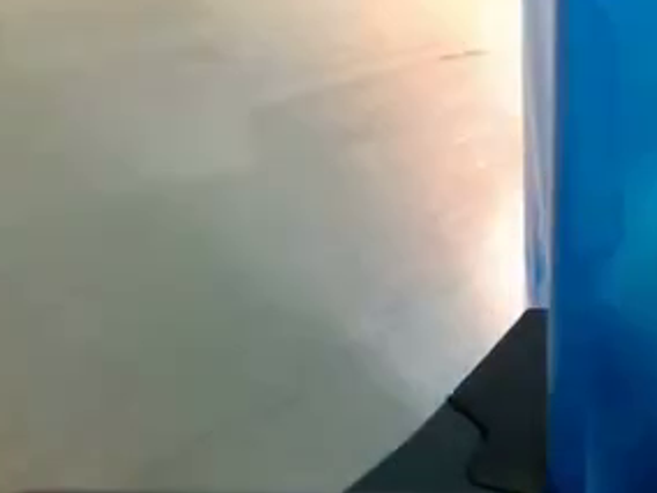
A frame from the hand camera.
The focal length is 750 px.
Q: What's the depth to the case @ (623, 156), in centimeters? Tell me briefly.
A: The depth of the case @ (623, 156) is 5.2 cm.
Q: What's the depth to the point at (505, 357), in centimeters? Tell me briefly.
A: The depth of the point at (505, 357) is 8.3 cm.
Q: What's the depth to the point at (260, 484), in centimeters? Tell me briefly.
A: The depth of the point at (260, 484) is 16.4 cm.
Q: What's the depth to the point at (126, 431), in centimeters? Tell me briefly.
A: The depth of the point at (126, 431) is 14.7 cm.
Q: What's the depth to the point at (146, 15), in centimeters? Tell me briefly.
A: The depth of the point at (146, 15) is 17.1 cm.
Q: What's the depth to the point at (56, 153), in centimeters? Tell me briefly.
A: The depth of the point at (56, 153) is 15.0 cm.
